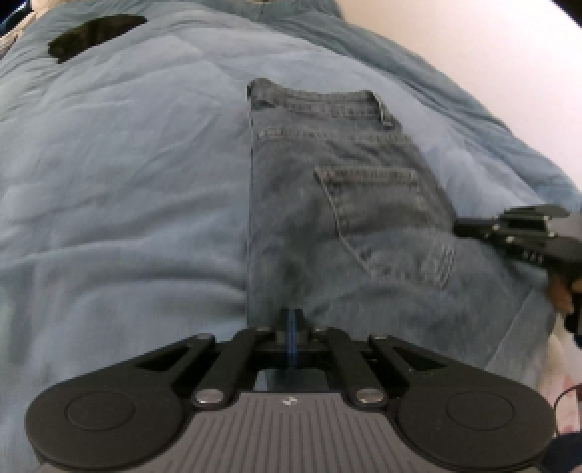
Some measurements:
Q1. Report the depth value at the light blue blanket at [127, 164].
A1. I'd estimate 236 mm.

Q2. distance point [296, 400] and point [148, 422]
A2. Around 37 mm, point to point.

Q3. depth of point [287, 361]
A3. I'd estimate 97 mm.

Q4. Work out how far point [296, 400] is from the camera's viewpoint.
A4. Approximately 61 mm.

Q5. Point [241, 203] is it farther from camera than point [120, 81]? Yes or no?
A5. No

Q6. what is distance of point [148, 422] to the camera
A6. 48 mm, roughly.

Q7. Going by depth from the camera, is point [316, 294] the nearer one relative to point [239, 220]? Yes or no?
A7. Yes

